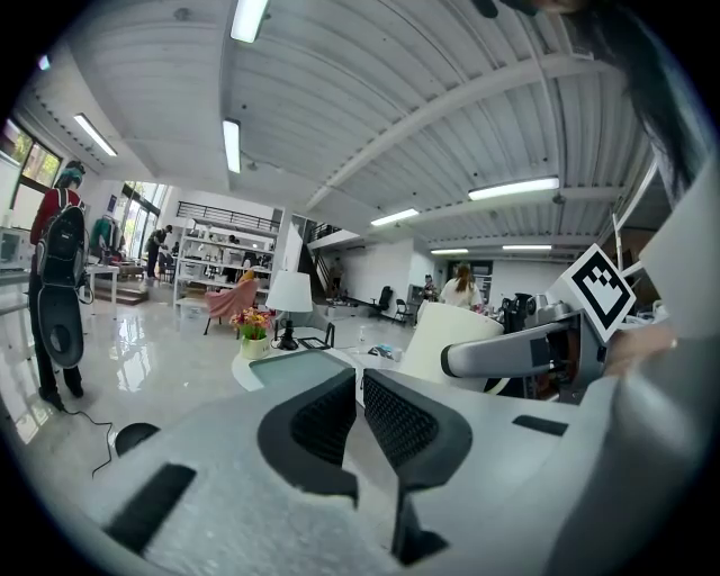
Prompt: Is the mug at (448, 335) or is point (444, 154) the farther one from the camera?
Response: point (444, 154)

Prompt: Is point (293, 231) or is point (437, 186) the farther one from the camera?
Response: point (293, 231)

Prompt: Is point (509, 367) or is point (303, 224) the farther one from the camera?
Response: point (303, 224)

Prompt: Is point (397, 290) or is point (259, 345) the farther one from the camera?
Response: point (397, 290)

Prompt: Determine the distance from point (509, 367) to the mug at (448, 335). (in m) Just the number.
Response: 0.05

